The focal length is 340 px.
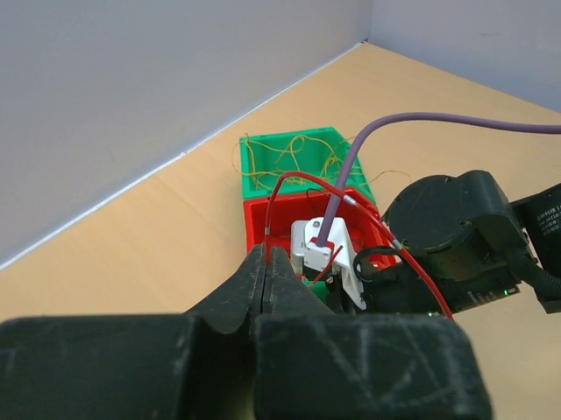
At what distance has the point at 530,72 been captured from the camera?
0.634m

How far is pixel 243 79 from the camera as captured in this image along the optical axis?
24.57 inches

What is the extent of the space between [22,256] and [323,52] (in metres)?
0.678

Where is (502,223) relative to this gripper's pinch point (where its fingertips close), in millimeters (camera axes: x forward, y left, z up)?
(55, -138, 11)

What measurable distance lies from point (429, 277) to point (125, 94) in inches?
17.99

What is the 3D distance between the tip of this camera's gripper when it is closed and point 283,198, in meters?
0.282

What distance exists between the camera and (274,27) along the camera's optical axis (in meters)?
0.609

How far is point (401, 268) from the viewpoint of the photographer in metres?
0.282

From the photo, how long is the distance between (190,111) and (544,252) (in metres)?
0.526

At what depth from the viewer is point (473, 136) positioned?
59.4cm

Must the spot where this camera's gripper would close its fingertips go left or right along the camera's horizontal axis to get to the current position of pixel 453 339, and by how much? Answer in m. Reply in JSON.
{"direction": "right", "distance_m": 0.022}

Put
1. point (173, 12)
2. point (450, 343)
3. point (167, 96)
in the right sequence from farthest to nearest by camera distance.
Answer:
1. point (167, 96)
2. point (173, 12)
3. point (450, 343)

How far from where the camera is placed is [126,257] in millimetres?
479

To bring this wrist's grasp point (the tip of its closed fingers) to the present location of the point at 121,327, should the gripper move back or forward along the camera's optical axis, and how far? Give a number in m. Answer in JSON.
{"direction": "back", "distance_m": 0.116}

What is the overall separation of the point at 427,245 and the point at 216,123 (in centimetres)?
51.0

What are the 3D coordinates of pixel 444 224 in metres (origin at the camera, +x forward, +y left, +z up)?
(0.215, -0.102, -0.006)

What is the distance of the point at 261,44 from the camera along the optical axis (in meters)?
0.609

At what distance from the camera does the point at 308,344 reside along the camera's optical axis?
32mm

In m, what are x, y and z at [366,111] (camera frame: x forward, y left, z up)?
(0.653, -0.160, 0.197)

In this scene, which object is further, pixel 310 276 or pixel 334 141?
pixel 334 141

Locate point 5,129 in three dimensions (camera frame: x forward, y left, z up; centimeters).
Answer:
(39.8, 32.5, 10.1)

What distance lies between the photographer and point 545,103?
64.3 cm

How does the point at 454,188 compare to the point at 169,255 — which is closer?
the point at 454,188

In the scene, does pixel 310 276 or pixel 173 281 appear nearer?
pixel 310 276

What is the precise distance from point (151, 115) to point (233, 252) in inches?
9.96

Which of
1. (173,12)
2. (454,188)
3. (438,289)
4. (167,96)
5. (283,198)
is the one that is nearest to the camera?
(454,188)

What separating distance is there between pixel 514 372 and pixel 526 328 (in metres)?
0.057
